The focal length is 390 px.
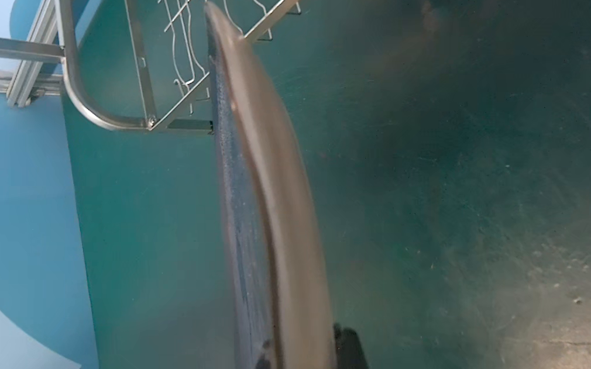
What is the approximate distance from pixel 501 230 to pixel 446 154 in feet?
0.181

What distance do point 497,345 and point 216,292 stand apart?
31.4 cm

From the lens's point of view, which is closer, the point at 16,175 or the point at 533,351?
the point at 533,351

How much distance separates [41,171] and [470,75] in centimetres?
87.7

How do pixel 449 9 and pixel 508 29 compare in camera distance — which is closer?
pixel 508 29

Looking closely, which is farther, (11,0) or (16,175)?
(16,175)

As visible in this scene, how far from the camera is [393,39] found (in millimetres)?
286

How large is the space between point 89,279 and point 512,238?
791 mm

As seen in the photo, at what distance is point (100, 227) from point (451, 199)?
67.1 cm

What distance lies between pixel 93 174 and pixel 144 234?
235 millimetres

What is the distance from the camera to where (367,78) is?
1.006ft

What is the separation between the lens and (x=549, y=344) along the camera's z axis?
24.0cm

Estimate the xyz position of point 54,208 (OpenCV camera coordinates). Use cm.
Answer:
(-50.4, 4.2, 83.1)

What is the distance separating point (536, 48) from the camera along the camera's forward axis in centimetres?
22.3

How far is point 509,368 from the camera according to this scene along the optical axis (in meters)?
0.258

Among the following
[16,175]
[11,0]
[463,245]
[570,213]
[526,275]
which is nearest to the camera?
[570,213]

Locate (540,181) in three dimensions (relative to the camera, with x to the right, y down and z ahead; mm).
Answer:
(142, -3, 231)

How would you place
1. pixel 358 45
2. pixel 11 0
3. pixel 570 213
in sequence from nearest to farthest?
1. pixel 570 213
2. pixel 358 45
3. pixel 11 0

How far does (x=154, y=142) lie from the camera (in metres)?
0.570

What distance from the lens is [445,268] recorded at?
279mm

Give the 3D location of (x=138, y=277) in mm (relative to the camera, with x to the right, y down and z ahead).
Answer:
(-246, 131, 637)

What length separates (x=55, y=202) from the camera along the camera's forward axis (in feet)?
2.743

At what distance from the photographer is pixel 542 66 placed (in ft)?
0.729
